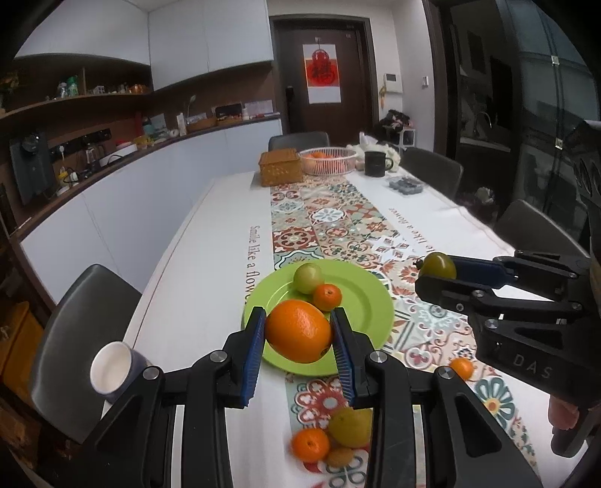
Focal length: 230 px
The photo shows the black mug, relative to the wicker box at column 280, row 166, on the right.
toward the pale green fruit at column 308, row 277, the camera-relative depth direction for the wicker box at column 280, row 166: closer
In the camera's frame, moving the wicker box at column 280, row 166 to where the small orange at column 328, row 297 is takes 10.8 centimeters to the right, 38.9 centimeters down and 49.0 centimeters back.
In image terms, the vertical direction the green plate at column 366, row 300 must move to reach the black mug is up.
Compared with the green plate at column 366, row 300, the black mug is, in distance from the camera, farther.
